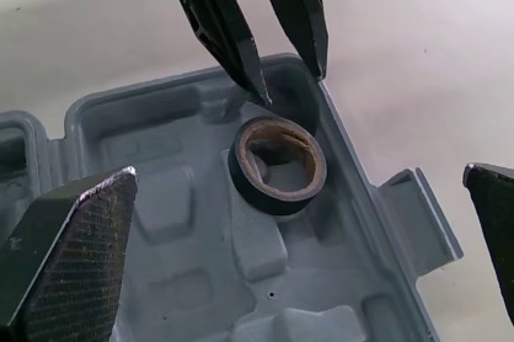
The black tape roll: how wide?
A) 0.09 m
B) 0.13 m
C) 0.06 m
D) 0.04 m
Answer: D) 0.04 m
